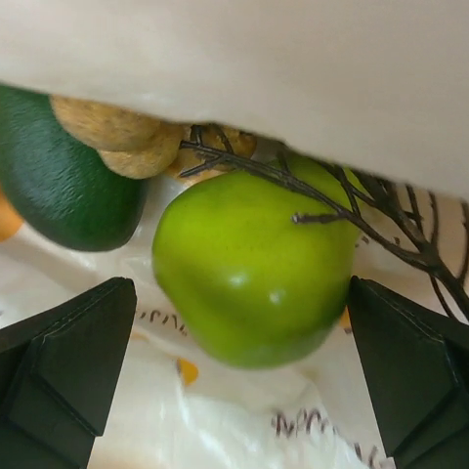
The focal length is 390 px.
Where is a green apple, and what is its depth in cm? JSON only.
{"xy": [248, 268], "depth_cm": 11.9}
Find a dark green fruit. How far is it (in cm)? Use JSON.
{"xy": [52, 176], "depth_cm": 13.3}
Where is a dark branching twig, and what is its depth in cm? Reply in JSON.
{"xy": [429, 256], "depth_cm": 12.8}
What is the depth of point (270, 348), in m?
0.125
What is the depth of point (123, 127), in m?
0.108
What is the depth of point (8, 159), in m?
0.134
